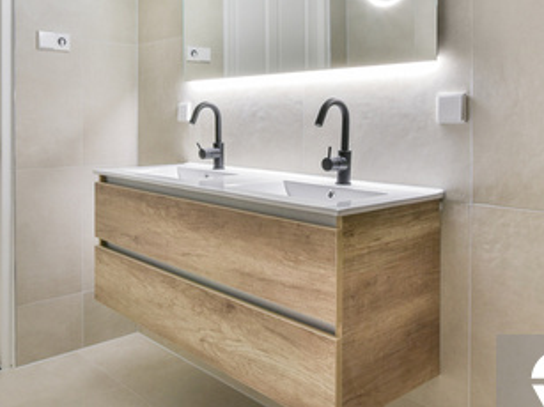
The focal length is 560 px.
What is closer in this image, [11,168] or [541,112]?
[541,112]

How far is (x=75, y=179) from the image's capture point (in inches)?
107

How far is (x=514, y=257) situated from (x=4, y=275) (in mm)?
2106

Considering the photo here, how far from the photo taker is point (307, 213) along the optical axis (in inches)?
59.1

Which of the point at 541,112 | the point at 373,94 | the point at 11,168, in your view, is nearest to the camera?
the point at 541,112

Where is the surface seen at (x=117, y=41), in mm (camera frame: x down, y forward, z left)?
(-849, 2767, 810)

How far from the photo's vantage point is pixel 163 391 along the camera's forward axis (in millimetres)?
2442

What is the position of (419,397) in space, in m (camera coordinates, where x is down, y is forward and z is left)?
(0.58, 1.86, -0.44)

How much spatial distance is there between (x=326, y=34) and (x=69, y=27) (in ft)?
4.50

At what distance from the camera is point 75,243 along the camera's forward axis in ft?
9.01

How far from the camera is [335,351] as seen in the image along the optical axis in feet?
4.76

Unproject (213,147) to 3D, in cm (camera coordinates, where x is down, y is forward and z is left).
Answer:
(-25, 237, 26)

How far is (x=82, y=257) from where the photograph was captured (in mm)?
2779

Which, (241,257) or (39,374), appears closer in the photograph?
(241,257)

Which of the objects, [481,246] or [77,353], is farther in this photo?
[77,353]

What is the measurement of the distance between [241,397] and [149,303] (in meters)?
0.65

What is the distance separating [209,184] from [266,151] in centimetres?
51

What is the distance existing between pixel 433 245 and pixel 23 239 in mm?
1835

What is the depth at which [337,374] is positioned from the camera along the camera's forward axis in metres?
1.46

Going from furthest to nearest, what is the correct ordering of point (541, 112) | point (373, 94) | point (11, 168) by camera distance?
point (11, 168), point (373, 94), point (541, 112)

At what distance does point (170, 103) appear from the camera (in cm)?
269

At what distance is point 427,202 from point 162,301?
0.96 m

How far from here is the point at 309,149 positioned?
2.10 m
